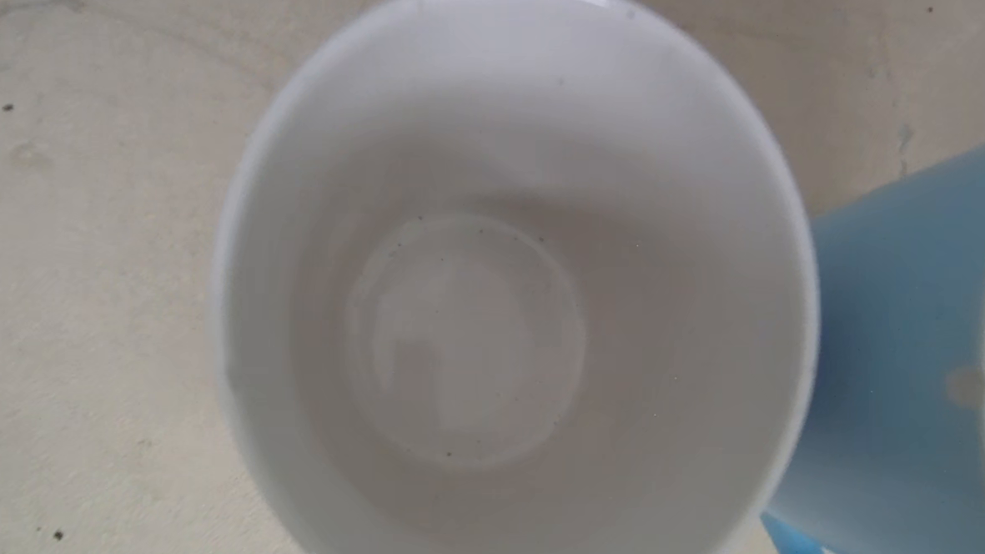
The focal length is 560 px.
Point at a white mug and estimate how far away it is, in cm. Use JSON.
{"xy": [517, 306], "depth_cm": 16.6}
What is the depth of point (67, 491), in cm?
14.3
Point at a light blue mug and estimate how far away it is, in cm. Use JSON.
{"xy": [956, 486], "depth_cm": 7.7}
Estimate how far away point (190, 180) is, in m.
0.150
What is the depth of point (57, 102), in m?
0.144
